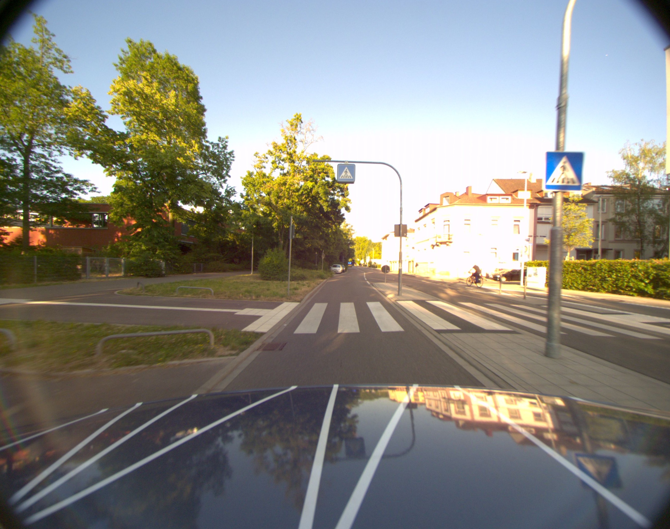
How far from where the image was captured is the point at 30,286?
464 inches

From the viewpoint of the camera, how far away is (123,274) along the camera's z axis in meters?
17.8

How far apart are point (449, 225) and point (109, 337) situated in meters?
33.9

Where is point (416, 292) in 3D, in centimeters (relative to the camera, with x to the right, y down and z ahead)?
(444, 138, 1305)

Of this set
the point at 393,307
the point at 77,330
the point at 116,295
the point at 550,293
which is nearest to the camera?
the point at 77,330

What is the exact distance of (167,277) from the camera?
65.9ft

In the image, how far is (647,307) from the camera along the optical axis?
9180 mm

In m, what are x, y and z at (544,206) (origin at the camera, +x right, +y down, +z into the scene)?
(29.08, -8.48, 32.91)

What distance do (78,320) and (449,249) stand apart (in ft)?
109

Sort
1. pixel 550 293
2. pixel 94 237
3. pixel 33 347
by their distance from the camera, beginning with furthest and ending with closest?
pixel 94 237
pixel 550 293
pixel 33 347

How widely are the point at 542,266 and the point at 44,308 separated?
84.3 ft

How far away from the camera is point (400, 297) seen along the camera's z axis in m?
10.6

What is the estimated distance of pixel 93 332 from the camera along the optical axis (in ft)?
17.2

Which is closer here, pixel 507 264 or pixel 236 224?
pixel 236 224

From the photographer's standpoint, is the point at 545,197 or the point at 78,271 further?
the point at 78,271

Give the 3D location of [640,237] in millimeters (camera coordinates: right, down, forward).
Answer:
(39455, -3811, 30497)

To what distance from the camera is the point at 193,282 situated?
15.2m

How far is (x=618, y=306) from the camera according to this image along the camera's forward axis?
943 centimetres

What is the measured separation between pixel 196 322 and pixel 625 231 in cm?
5144

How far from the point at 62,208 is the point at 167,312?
76.0 ft

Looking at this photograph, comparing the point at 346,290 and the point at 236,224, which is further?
the point at 236,224

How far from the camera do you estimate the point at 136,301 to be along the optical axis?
29.7ft

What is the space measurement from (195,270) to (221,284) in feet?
48.9
